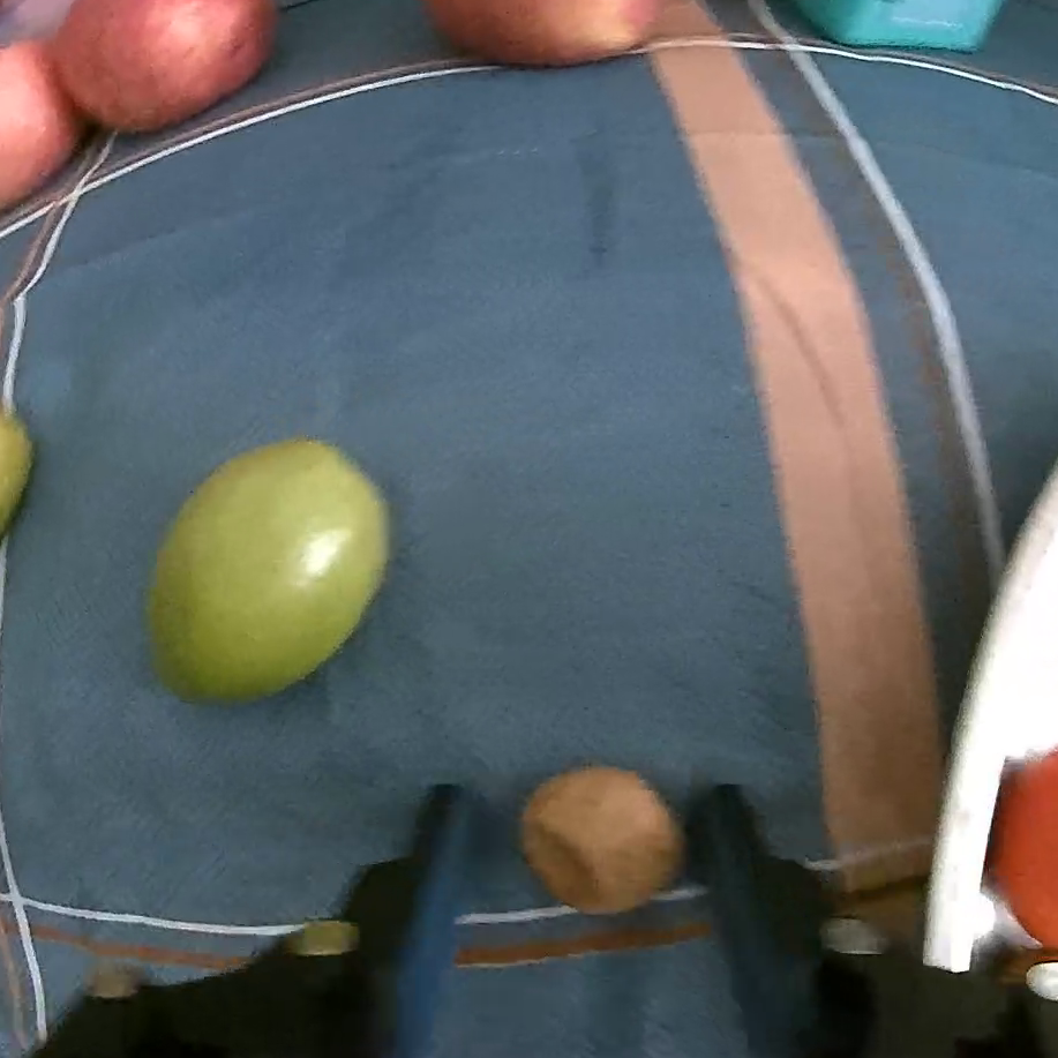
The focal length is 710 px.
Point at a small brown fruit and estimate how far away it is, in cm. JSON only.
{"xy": [602, 837], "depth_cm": 10.8}
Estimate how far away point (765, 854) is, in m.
0.099
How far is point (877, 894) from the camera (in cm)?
12.1
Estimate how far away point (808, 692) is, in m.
0.127
